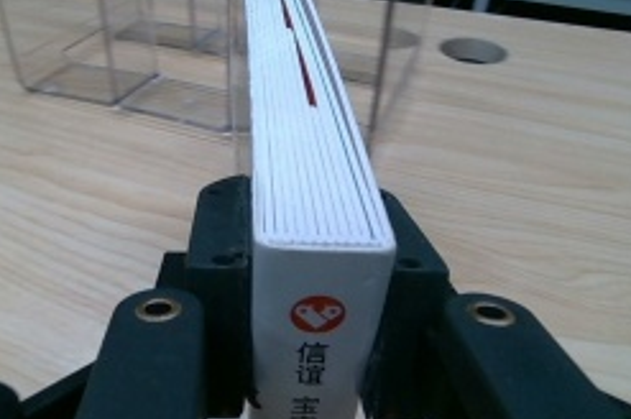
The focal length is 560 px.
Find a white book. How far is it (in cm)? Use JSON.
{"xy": [320, 226], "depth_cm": 6.9}
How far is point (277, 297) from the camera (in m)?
0.071
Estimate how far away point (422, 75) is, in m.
0.385
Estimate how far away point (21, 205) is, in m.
0.281
